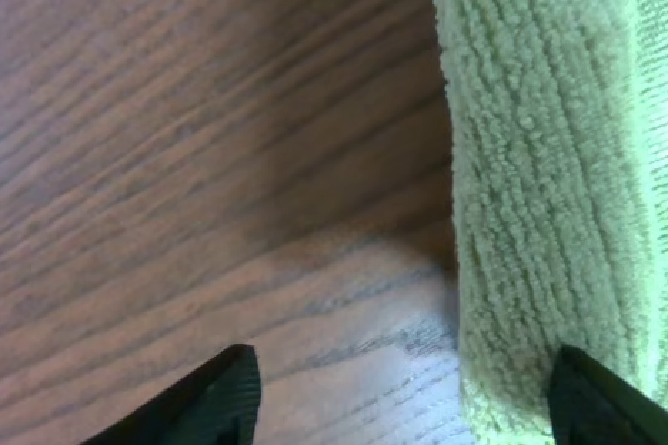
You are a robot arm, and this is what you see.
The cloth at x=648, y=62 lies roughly 88 mm from the fingertips.
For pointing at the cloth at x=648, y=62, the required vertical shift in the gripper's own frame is up.
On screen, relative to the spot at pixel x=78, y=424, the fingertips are higher.
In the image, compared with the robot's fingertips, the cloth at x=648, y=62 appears higher.
